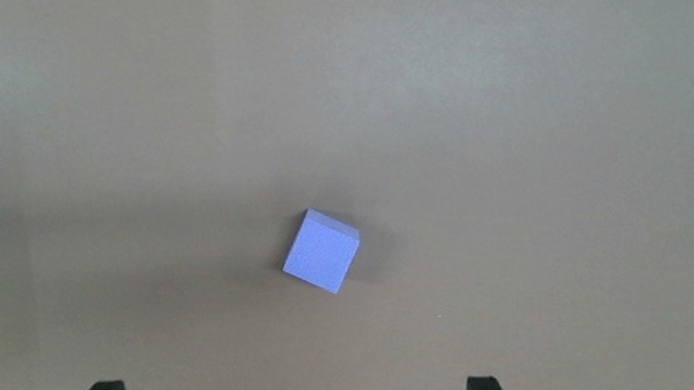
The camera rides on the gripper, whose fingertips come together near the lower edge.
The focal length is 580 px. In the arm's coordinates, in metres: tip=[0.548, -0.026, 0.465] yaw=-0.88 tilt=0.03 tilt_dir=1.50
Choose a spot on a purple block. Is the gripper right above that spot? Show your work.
Purple block: at (323, 250)
Spot straight below the gripper: (332, 193)
Offset right in the picture ≈ -0.008 m
Offset up in the picture ≈ -0.050 m
Picture right, in the arm's axes = (cos(yaw), sin(yaw)) = (cos(-0.88), sin(-0.88)) = (0.637, -0.771)
Picture up, in the arm's axes = (-sin(yaw), cos(yaw)) = (0.771, 0.637)
Move = offset right × picture right + offset up × picture up = -0.008 × (0.637, -0.771) + (-0.050) × (0.771, 0.637) = (-0.044, -0.026) m
Goal = tip + move = (0.548, -0.026) + (-0.044, -0.026) = (0.504, -0.052) m
Distance to move = √((-0.044)² + (-0.026)²) = 0.051 m
Lined up (within 0.02 m)? 0.051 ≥ 0.02, so no
